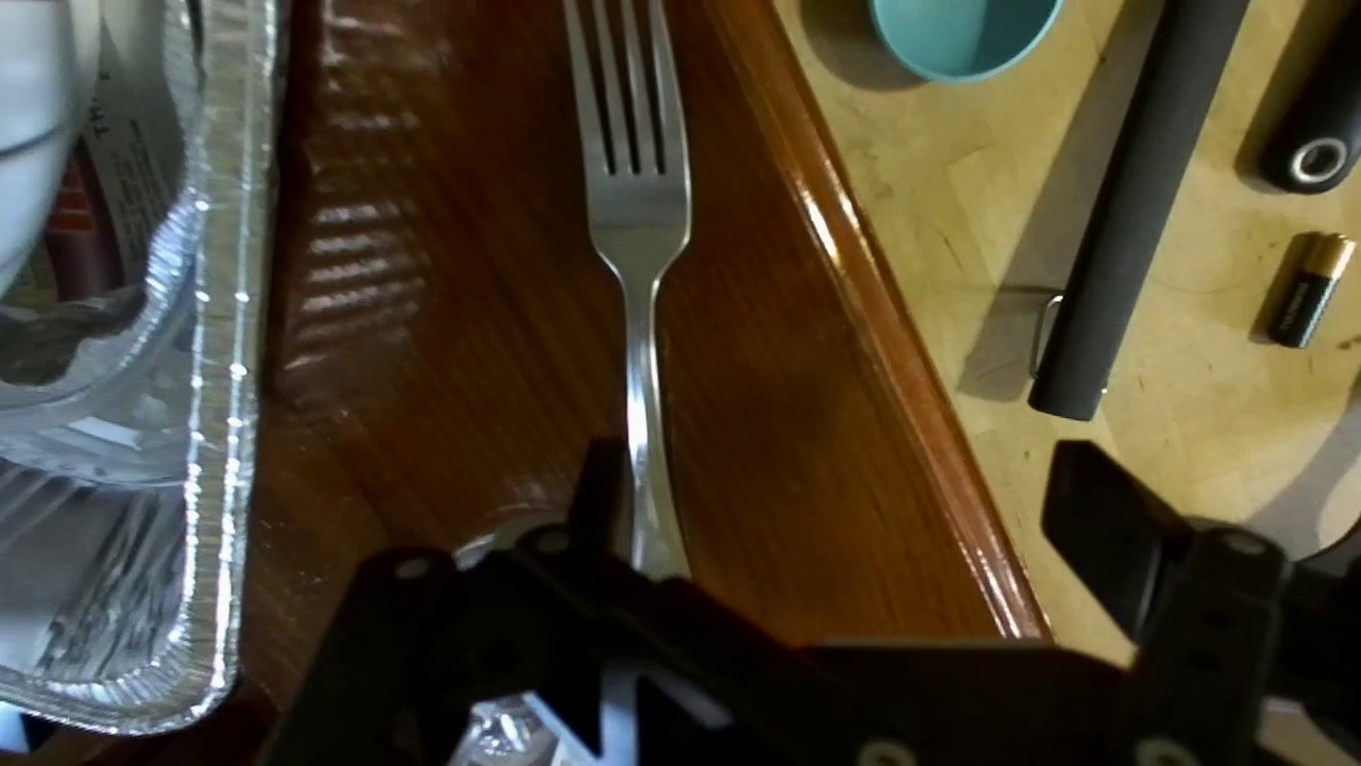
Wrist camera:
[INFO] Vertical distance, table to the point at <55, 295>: 1.6 cm
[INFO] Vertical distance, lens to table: 20.6 cm
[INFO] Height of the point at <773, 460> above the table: 0.0 cm
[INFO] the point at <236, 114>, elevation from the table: 7.0 cm
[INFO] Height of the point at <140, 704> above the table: 6.6 cm
